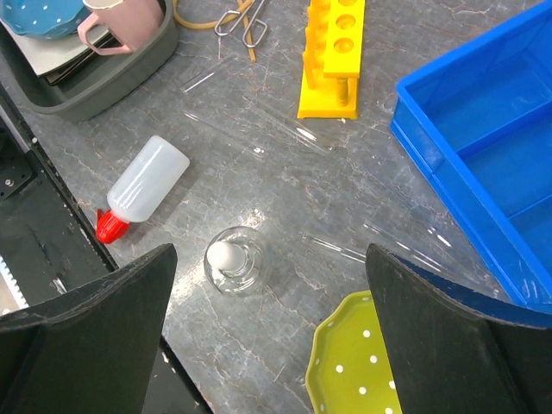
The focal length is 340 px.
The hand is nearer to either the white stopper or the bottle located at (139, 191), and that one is the white stopper.
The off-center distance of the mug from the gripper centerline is 18.2 cm to the left.
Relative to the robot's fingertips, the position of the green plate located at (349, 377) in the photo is lower.
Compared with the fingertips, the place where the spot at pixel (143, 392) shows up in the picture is lower.
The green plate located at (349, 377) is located 27.3 cm from the end effector's fingertips.
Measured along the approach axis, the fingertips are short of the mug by 39.4 cm.
